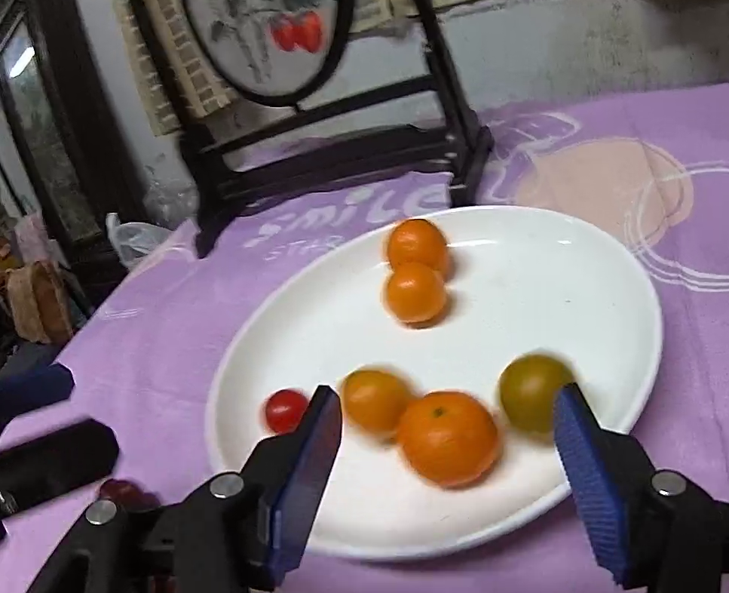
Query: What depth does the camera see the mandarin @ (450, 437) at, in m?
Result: 0.174 m
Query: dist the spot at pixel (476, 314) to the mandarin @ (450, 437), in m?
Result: 0.115 m
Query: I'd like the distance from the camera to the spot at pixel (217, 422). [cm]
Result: 24.4 cm
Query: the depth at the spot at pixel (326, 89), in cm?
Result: 108.9 cm
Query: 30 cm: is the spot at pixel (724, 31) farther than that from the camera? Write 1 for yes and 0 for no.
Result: 1
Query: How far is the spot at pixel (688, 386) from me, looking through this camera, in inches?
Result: 6.8 in
